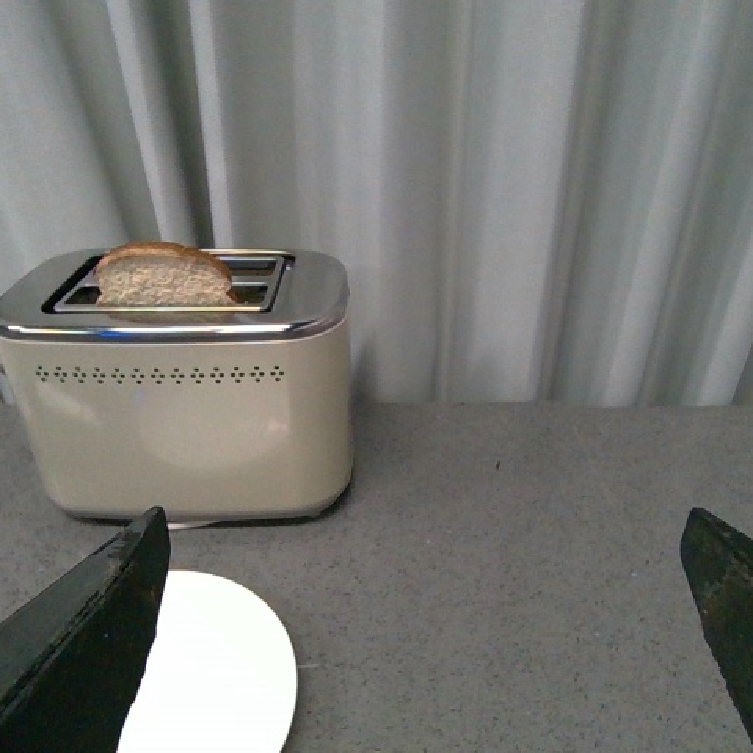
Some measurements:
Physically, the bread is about 9.3cm in length.
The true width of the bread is 4.7cm.
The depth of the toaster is 44.1cm.
